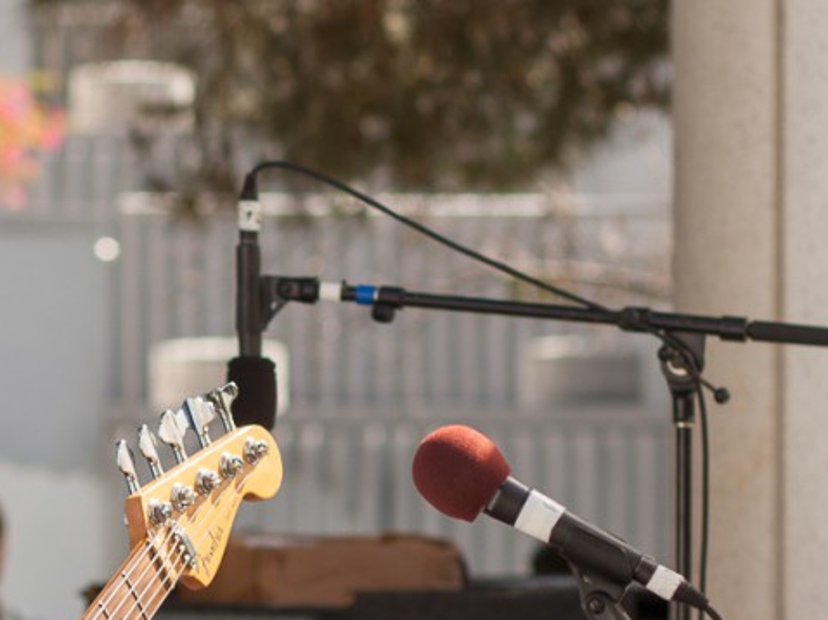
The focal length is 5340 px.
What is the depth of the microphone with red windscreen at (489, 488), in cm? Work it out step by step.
Opposite edges: (443, 427), (701, 608)
True span ≈ 34.6 cm
Span in pixels = √((701 - 443)² + (608 - 427)²) = 315 px
Depth = focal length · true span / span in pixels = 5340 · 34.6 / 315 = 586.6 cm
